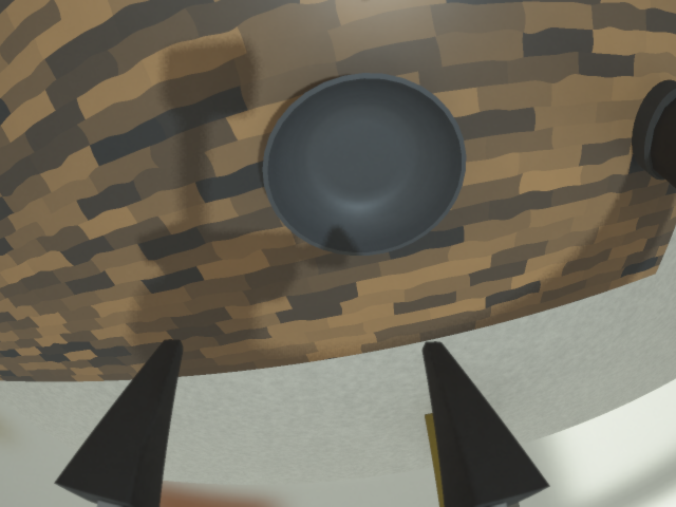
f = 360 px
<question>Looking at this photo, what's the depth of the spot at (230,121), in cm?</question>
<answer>~21.2 centimeters.</answer>
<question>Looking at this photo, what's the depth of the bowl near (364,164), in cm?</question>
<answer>~23.5 centimeters.</answer>
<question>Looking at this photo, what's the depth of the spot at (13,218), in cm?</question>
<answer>~23.6 centimeters.</answer>
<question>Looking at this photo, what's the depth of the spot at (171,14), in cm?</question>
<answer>~16.2 centimeters.</answer>
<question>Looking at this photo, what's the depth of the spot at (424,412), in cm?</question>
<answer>~262.7 centimeters.</answer>
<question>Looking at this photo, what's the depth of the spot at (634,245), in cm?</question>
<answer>~30.8 centimeters.</answer>
